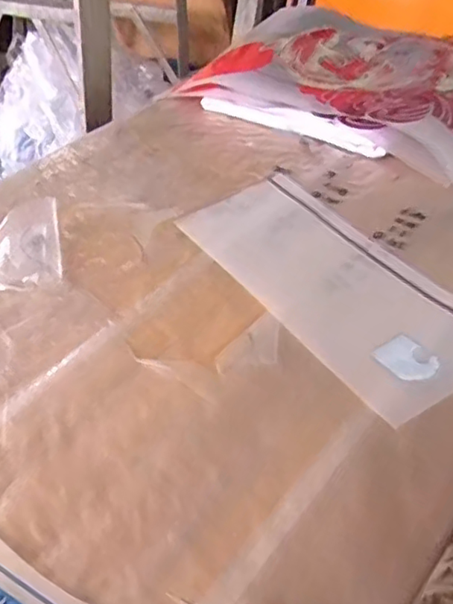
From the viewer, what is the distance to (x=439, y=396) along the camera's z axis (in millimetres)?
390

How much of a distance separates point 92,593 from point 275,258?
315 millimetres

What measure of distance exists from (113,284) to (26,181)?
0.208 metres

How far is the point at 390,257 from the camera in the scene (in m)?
0.513

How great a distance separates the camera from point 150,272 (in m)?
0.513

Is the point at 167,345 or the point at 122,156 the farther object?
the point at 122,156

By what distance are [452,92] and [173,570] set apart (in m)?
0.568

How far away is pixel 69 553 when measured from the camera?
326 mm

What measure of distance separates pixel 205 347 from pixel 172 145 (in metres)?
0.326

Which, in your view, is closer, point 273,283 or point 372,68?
point 273,283

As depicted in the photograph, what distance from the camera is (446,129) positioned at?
595mm

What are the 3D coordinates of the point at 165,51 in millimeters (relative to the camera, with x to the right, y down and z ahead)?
(-154, -636, 1528)

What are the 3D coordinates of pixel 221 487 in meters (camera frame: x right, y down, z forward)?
(-0.003, 0.116, 0.352)

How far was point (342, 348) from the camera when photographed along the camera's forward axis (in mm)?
431

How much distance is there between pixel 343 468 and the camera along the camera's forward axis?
354 mm

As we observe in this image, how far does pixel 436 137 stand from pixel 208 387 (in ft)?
1.193

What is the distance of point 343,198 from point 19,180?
0.343 metres

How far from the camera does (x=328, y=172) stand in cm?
61.7

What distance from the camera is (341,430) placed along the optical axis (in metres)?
0.374

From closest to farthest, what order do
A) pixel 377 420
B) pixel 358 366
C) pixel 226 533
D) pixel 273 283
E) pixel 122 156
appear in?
1. pixel 226 533
2. pixel 377 420
3. pixel 358 366
4. pixel 273 283
5. pixel 122 156

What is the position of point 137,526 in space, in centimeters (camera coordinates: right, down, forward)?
(-5.4, 13.5, 33.7)

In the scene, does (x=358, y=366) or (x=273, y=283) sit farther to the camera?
(x=273, y=283)

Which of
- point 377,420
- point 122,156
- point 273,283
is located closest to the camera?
point 377,420
